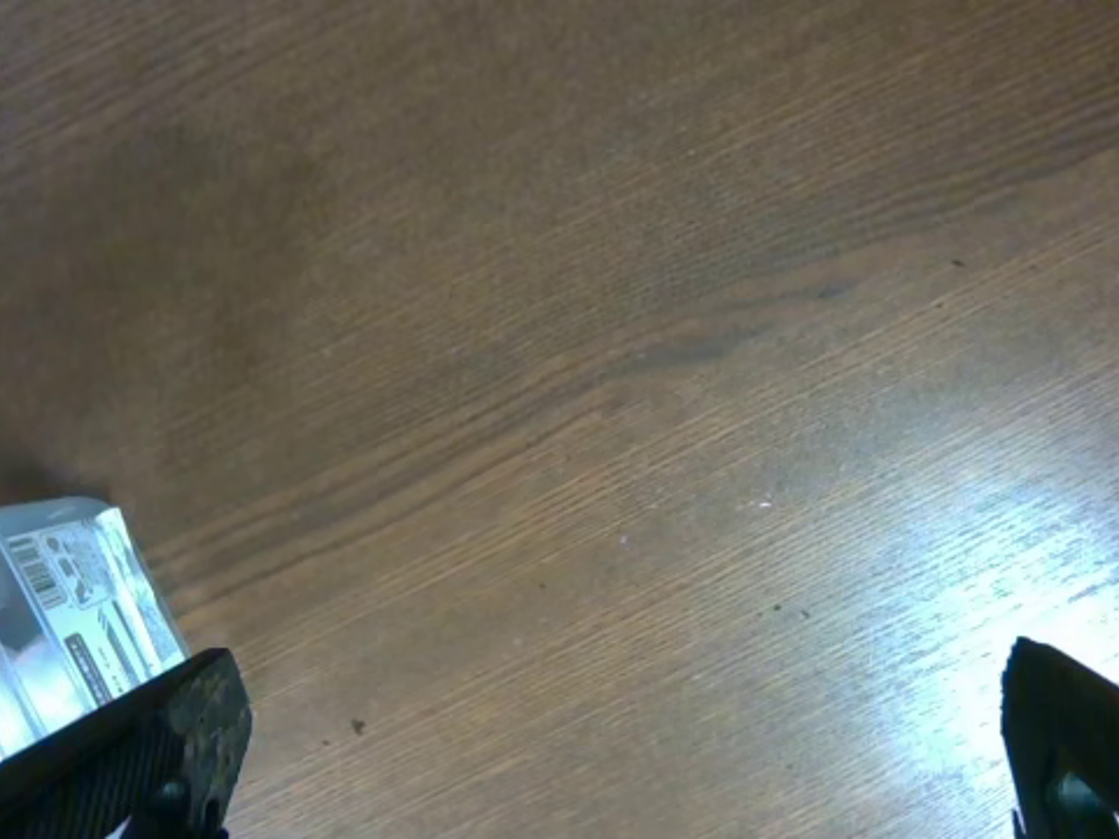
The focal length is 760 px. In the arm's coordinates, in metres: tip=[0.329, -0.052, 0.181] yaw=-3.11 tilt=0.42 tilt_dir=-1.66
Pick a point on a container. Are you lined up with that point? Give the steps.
Container: at (29, 581)
Going straight down, the gripper lands at: (571, 502)
Error right in the image ≈ -0.155 m
Error up in the image ≈ -0.013 m
Image right, in the arm's axes = (cos(yaw), sin(yaw)) = (cos(-3.11), sin(-3.11)) = (-1.000, -0.032)
Image up, in the arm's axes = (-sin(yaw), cos(yaw)) = (0.032, -1.000)
Move = error right · image right + error up · image up = -0.155 · (-1.000, -0.032) + (-0.013) · (0.032, -1.000) = (0.155, 0.018) m
New position = tip + move = (0.329, -0.052) + (0.155, 0.018) = (0.484, -0.034) m
Length of the move = √(0.155² + 0.018²) = 0.156 m
Lined up (within 0.02 m)? 0.156 ≥ 0.02, so no
